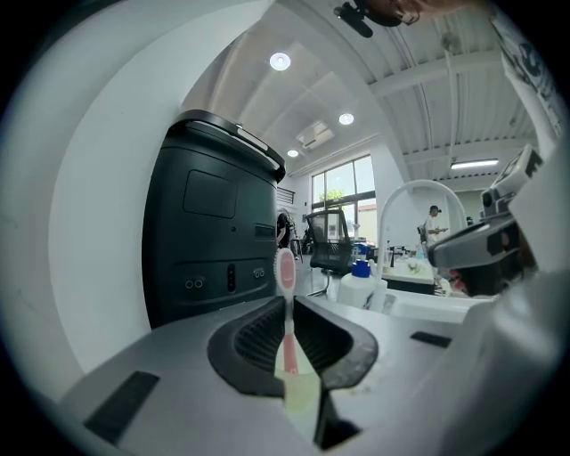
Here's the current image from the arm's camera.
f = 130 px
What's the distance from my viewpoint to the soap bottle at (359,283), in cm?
19.3 cm
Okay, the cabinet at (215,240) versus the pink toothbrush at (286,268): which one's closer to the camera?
the pink toothbrush
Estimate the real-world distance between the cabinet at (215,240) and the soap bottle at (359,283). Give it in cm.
37.5 cm
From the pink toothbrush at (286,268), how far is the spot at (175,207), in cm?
35.3 cm
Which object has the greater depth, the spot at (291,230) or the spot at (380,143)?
the spot at (380,143)
